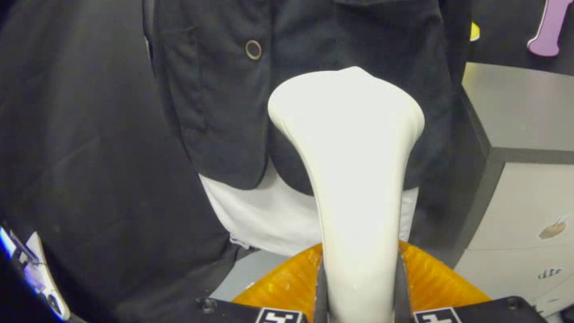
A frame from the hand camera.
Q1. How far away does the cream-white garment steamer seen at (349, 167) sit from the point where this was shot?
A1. 4.7 inches

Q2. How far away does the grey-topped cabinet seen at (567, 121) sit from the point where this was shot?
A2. 5.7 inches

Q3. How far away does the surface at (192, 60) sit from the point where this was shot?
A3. 11.2 inches

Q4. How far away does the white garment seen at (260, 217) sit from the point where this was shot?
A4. 15.7 inches

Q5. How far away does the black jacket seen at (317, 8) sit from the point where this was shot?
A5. 8.1 inches

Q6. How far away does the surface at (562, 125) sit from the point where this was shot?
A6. 5.6 inches

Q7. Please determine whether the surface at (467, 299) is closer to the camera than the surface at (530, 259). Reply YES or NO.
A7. YES

